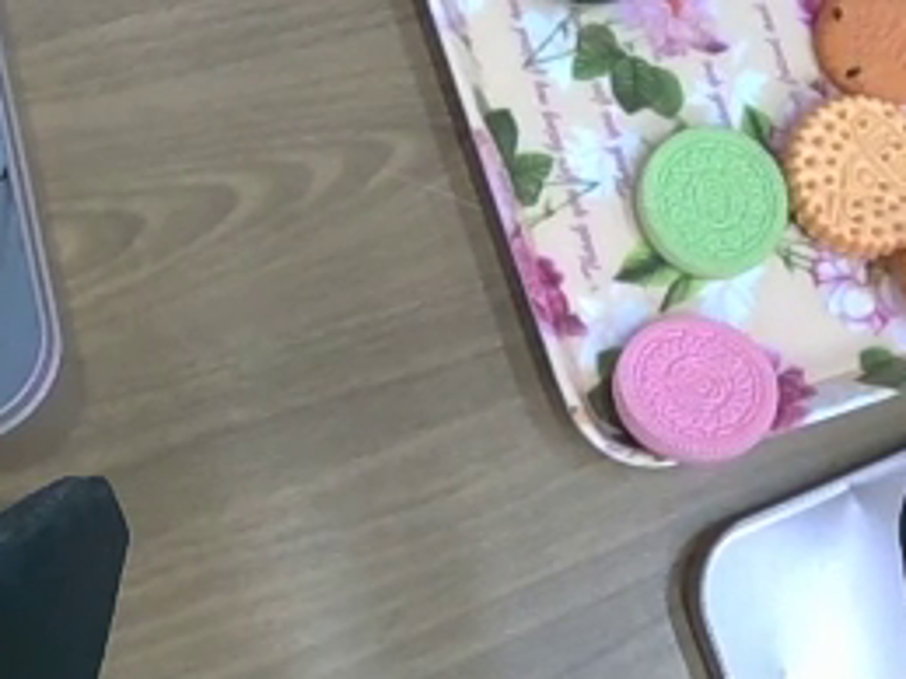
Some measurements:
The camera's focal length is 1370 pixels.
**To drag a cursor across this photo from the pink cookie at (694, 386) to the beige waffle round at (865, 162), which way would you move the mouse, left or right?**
Right

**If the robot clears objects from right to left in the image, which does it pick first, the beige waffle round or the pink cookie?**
The beige waffle round

